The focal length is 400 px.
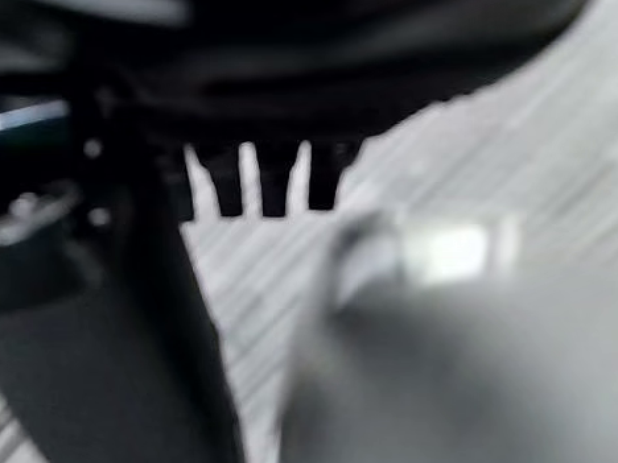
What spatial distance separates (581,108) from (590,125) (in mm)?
29

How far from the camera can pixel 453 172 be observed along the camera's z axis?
65.1 centimetres

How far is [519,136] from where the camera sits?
24.92 inches

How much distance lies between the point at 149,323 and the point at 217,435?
28mm

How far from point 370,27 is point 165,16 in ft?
0.090

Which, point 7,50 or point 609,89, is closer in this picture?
point 7,50

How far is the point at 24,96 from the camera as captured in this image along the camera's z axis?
0.055 m

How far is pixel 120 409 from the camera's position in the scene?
0.061 metres

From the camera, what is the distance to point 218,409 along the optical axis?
0.239ft

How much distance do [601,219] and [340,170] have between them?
597 millimetres

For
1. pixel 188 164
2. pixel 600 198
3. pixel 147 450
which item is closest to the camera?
pixel 147 450

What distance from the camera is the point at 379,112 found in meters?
0.075

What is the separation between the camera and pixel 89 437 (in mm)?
61

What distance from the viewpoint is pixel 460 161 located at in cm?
65.0

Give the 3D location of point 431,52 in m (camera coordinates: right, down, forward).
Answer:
(0.018, -0.026, 0.060)

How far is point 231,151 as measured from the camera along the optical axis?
0.116 m

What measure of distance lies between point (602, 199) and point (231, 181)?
0.643 m

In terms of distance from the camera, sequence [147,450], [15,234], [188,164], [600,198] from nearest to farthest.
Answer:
1. [15,234]
2. [147,450]
3. [188,164]
4. [600,198]

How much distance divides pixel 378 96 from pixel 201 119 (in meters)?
0.031

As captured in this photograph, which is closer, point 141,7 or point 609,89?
point 141,7

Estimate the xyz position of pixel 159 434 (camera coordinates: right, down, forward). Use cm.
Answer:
(-2.5, 3.3, 6.5)

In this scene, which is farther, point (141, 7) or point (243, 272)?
point (243, 272)

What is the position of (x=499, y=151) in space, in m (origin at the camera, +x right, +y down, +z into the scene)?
(0.290, -0.124, 0.638)
